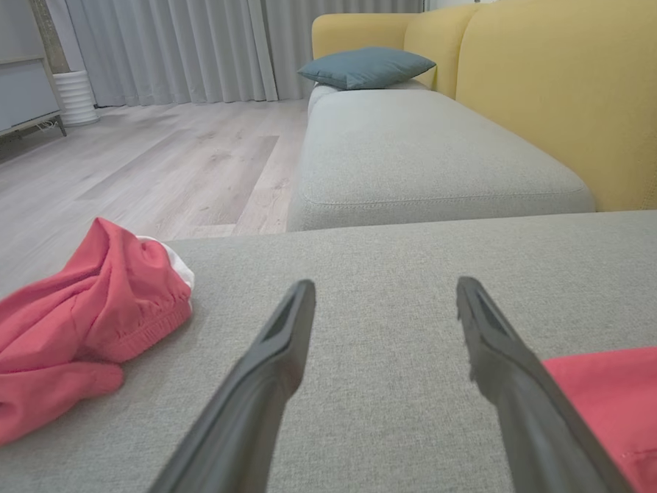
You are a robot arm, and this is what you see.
I'd like the distance from the camera to the blue pillow at (363, 65). Roughly is fine. Write numbers in words. Don't guess: give "None" if it isn't shown. Sixty-two inches
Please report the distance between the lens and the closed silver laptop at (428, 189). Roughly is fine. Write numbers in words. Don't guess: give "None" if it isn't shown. None
